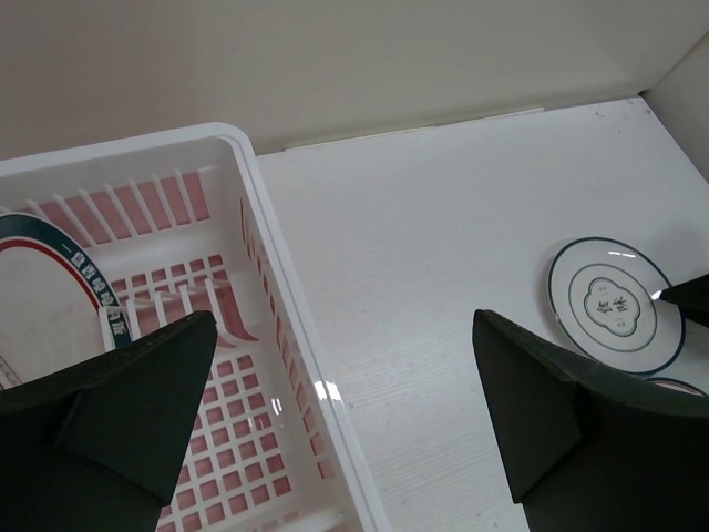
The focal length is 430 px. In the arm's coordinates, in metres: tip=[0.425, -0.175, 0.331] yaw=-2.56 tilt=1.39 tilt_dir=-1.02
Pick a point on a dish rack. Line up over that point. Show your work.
Dish rack: at (168, 210)
Where the gripper would land: (307, 424)
Error right in the picture ≈ -0.146 m
Error up in the picture ≈ 0.202 m
Picture right, in the arm's axes = (cos(yaw), sin(yaw)) = (cos(-2.56), sin(-2.56)) = (-0.836, -0.549)
Picture up, in the arm's axes = (-sin(yaw), cos(yaw)) = (0.549, -0.836)
Move = error right × picture right + error up × picture up = -0.146 × (-0.836, -0.549) + 0.202 × (0.549, -0.836) = (0.233, -0.089) m
Goal = tip + move = (0.425, -0.175) + (0.233, -0.089) = (0.658, -0.264) m
Distance to move = √(0.233² + (-0.089)²) = 0.249 m
Lined up to begin with (within 0.02 m)? 0.249 ≥ 0.02, so no
